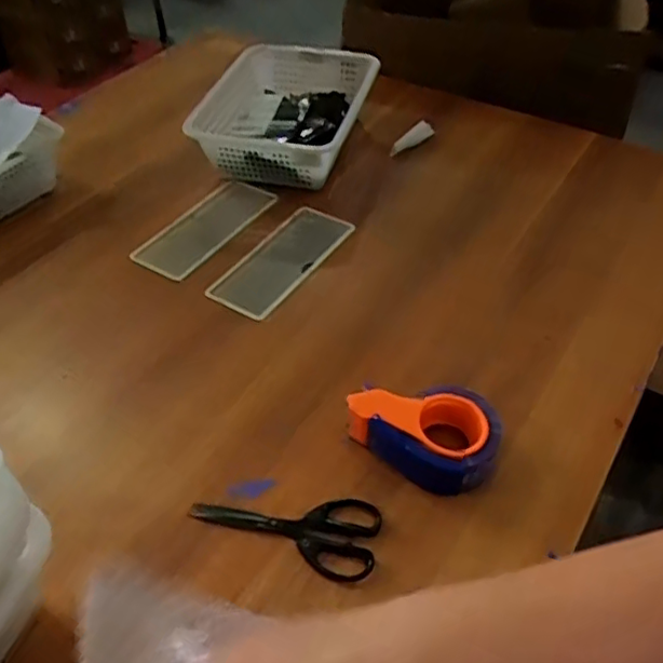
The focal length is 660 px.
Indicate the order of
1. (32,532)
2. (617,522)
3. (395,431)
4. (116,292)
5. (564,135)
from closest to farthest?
(32,532) < (395,431) < (116,292) < (564,135) < (617,522)

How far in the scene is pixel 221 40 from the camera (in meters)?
1.401

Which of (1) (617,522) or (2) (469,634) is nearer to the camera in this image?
(2) (469,634)

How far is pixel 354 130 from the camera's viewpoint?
117.2cm

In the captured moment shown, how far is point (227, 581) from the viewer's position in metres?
0.643

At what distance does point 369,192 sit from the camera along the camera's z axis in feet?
3.345

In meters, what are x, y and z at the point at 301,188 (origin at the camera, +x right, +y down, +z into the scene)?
(-0.050, -0.239, 1.094)

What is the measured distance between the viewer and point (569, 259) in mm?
1446

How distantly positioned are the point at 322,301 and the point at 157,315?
0.242 metres

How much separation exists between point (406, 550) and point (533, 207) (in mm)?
847

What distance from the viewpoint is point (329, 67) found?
1.198 m

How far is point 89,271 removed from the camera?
38.98 inches

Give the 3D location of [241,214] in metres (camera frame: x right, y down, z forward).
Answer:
(-0.153, -0.198, 1.111)

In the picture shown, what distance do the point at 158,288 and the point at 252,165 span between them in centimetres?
27.2

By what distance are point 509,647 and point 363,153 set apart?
3.089ft

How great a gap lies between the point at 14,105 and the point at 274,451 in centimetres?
76.1

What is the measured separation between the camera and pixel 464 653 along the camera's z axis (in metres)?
0.321

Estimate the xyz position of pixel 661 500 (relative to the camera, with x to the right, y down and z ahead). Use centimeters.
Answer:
(76.2, 39.0, 151.5)

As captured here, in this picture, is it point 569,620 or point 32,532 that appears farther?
point 32,532

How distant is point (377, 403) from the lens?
70.6 centimetres

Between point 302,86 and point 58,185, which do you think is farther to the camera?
point 302,86

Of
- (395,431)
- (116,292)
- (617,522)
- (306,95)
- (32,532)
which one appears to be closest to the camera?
(32,532)
